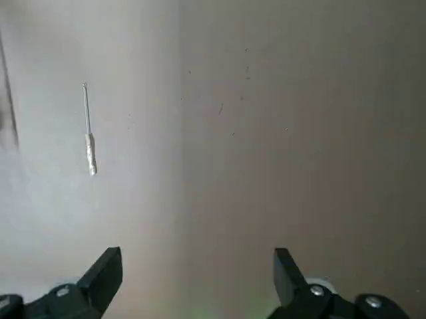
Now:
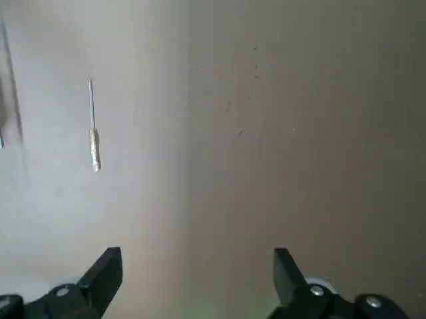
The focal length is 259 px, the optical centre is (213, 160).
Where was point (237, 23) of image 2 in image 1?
[229, 25]
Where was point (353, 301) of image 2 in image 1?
on the gripper
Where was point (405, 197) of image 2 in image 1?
[401, 194]
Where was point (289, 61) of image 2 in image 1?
[281, 62]
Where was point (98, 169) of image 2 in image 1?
[94, 173]
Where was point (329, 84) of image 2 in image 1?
[322, 83]
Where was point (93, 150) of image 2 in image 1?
[89, 154]
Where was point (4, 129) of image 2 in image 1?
[0, 135]
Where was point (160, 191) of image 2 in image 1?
[156, 194]
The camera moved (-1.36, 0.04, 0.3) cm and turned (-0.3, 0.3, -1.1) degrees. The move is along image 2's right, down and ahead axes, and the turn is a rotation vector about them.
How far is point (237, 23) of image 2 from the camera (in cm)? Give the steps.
Same point in image 1: (229, 25)
Lens distortion: small
With the camera's turn undone = (229, 25) rotated by (0.3, -0.3, 1.1) degrees = (230, 24)
Parallax in x = 230 - 237 = -7 px, too small to triangulate
Depth by eye ~ 50.0 cm
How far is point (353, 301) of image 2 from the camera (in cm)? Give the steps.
Same point in image 1: it moves with the camera, so can't triangulate
Depth by eye ~ 62.6 cm
